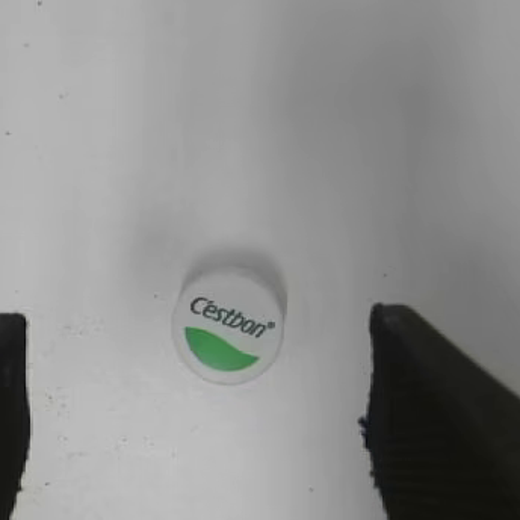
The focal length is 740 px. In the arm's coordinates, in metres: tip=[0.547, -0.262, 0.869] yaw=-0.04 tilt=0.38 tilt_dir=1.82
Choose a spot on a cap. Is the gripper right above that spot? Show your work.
Cap: at (232, 324)
Where the gripper would land: (224, 292)
Gap right in the picture ~ 0.002 m
Gap up in the picture ~ -0.008 m
Picture right, in the arm's axes = (cos(yaw), sin(yaw)) = (cos(-0.04), sin(-0.04)) = (0.999, -0.040)
Picture up, in the arm's axes = (-sin(yaw), cos(yaw)) = (0.040, 0.999)
Move = gap right * picture right + gap up * picture up = 0.002 * (0.999, -0.040) + (-0.008) * (0.040, 0.999) = (0.002, -0.008) m
Target = tip + move = (0.547, -0.262) + (0.002, -0.008) = (0.549, -0.270) m
Length of the move = sqrt(0.002**2 + (-0.008)**2) = 0.008 m
Lined up (within 0.02 m)? 0.008 < 0.02, so yes
